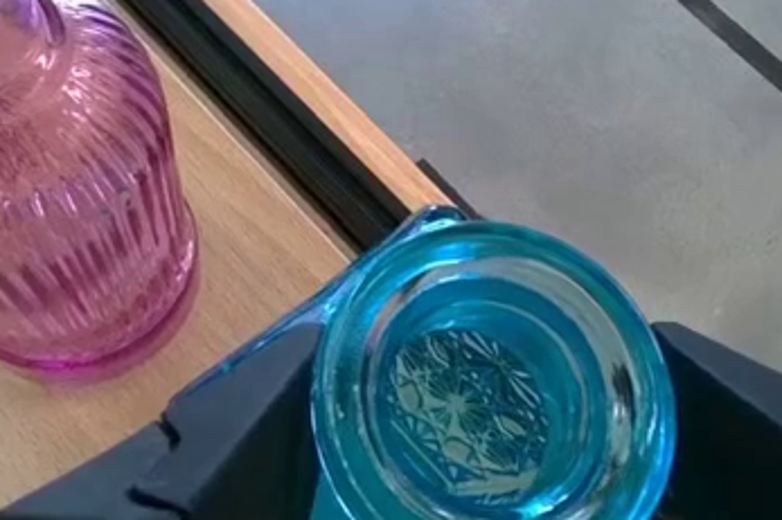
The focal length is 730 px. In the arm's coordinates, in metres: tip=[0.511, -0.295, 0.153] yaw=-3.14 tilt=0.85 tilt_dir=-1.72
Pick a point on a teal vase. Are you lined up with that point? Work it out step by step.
Teal vase: pixel (487, 399)
Where the gripper would land if it went straight down: (486, 357)
Error right in the picture ≈ -0.004 m
Error up in the picture ≈ -0.010 m
Picture right, in the arm's axes = (cos(yaw), sin(yaw)) = (cos(-3.14), sin(-3.14)) = (-1.000, -0.002)
Picture up, in the arm's axes = (-sin(yaw), cos(yaw)) = (0.002, -1.000)
Move = error right * picture right + error up * picture up = -0.004 * (-1.000, -0.002) + (-0.010) * (0.002, -1.000) = (0.004, 0.010) m
Target = tip + move = (0.511, -0.295) + (0.004, 0.010) = (0.515, -0.285) m
Distance to move = sqrt(0.004^2 + 0.010^2) = 0.011 m
Lined up (within 0.02 m)? 0.011 < 0.02, so yes
